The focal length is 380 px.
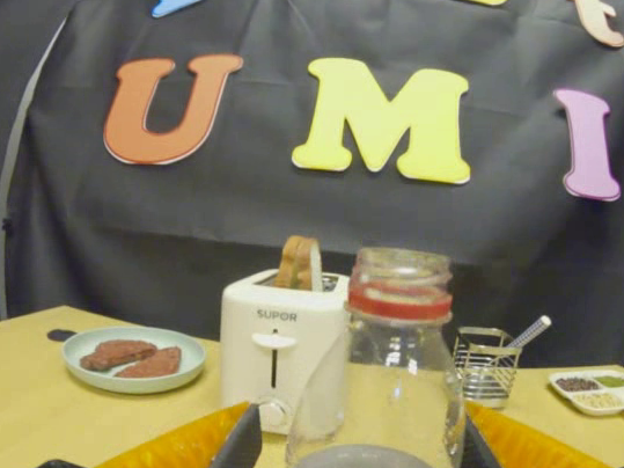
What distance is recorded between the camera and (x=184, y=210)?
711 mm

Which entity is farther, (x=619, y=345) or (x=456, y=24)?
(x=456, y=24)

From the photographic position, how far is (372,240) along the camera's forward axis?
0.672 m

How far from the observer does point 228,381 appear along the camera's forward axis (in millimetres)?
323

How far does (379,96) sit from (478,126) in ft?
0.694

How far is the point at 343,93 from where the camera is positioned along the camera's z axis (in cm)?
71.6

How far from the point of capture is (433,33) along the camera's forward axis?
724 mm

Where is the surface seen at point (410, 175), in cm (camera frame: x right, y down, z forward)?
(18.0, -12.7, 68.3)

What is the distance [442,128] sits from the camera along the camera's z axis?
69.0cm

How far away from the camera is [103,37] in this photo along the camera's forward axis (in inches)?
30.95

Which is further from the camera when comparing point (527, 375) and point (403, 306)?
point (527, 375)

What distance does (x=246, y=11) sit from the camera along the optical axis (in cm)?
76.9

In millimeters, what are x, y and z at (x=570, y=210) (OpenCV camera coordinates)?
(521, -67, 645)

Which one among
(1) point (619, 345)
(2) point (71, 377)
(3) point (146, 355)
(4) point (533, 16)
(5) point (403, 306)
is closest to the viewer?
(5) point (403, 306)

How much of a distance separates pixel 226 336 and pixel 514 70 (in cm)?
83.9

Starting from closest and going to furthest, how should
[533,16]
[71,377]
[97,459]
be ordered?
[97,459] → [71,377] → [533,16]

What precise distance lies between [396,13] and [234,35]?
1.242 feet

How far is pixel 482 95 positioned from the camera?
69.5cm

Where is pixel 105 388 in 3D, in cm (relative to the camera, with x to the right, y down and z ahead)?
(-24.6, 19.6, 35.8)

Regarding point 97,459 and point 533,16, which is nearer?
point 97,459

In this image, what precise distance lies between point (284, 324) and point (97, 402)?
9.67 inches

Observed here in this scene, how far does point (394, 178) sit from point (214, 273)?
0.388 m

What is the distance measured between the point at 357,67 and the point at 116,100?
0.558 m
